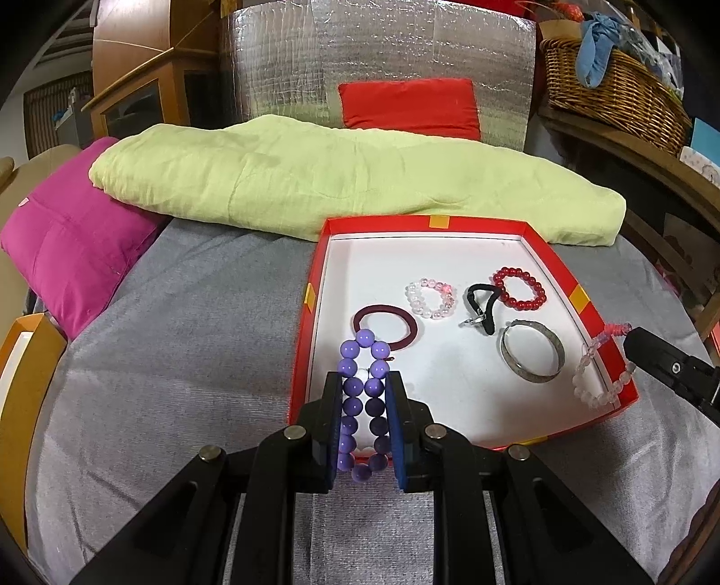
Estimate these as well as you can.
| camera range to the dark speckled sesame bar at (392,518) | Can't see any dark speckled sesame bar |
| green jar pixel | Not in view |
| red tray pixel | (581,306) |
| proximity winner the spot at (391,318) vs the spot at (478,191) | The spot at (391,318) |
